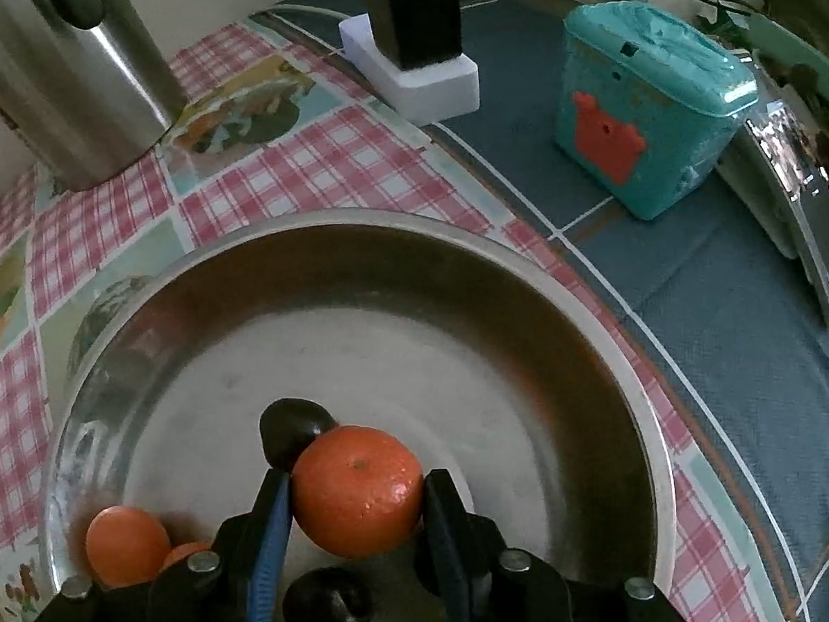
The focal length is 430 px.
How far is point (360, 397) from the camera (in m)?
0.158
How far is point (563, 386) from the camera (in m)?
0.127
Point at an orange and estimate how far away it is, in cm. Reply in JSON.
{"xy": [356, 479], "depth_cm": 10.9}
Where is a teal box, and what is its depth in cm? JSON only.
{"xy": [654, 99], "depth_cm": 10.3}
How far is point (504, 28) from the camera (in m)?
0.228
